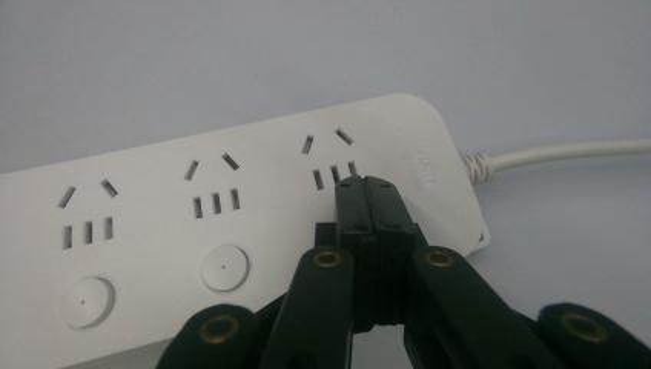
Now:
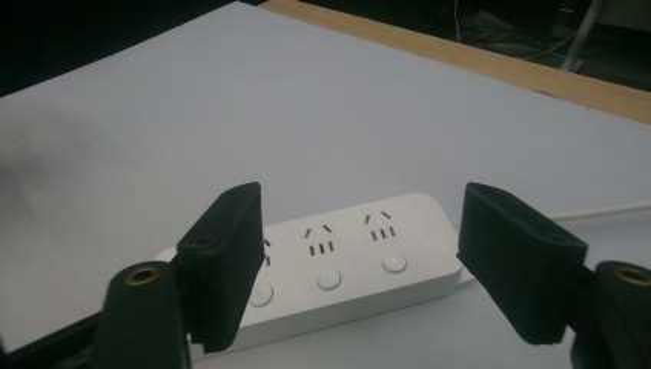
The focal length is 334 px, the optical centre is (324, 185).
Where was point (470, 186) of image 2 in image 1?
on the gripper
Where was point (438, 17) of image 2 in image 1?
out of view
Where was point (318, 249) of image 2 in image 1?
[210, 205]
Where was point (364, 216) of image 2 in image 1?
[303, 136]
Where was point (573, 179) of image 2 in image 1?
out of view
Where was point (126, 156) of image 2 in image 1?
out of view
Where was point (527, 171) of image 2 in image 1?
[577, 58]
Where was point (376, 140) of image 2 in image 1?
out of view
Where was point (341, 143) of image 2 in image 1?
out of view
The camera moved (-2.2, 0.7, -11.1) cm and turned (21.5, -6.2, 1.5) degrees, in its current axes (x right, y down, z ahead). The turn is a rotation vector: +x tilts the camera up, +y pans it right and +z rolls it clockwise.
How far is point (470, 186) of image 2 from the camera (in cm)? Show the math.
In image 1: it moves with the camera, so can't triangulate
Estimated depth ≈ 9.5 cm
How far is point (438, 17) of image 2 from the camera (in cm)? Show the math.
In image 1: out of view, so can't triangulate
Estimated depth ≈ 174.0 cm
